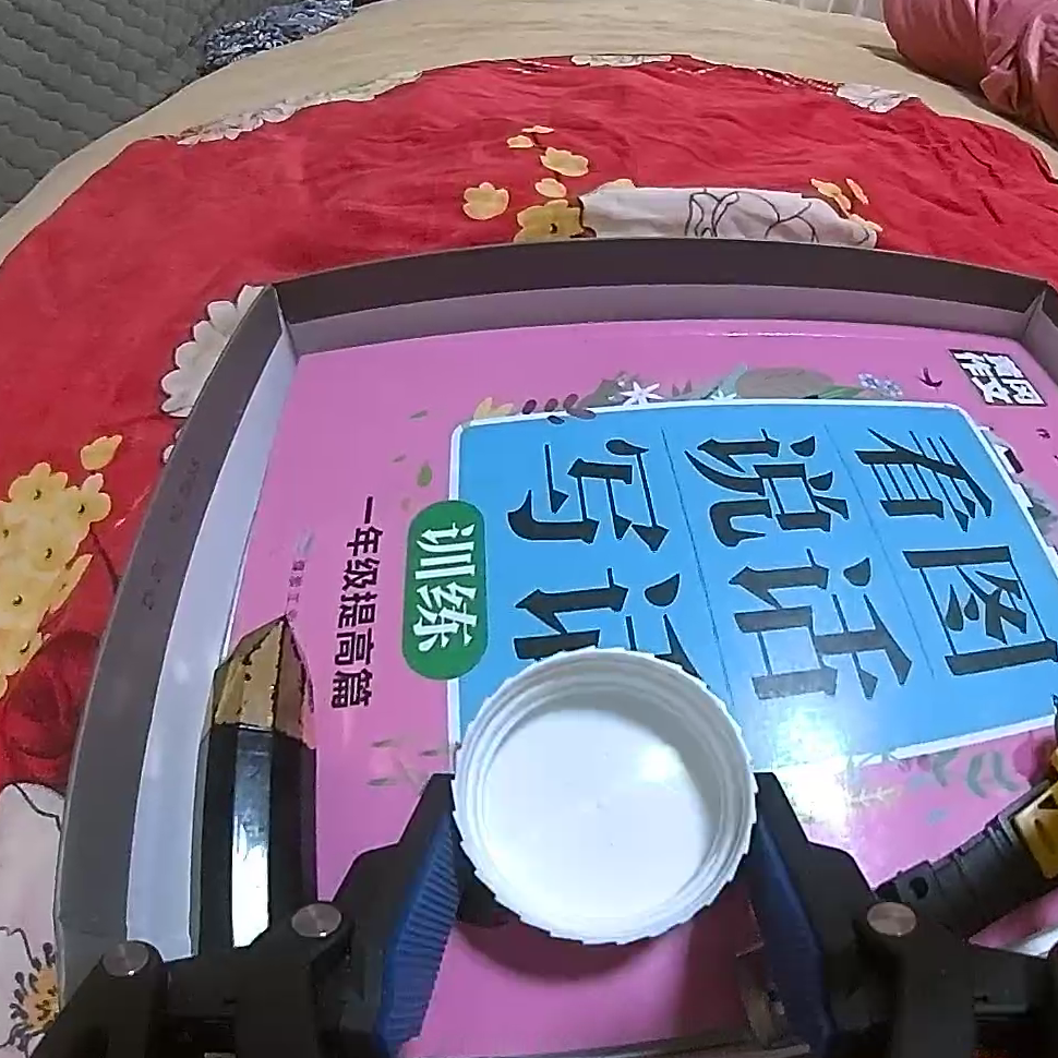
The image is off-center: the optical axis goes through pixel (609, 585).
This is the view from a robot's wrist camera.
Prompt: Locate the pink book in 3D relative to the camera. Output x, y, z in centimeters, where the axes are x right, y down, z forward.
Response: (-7.7, -5.9, 18.7)

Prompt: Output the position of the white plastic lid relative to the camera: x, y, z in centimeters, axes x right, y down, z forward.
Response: (0.0, 3.2, 11.3)

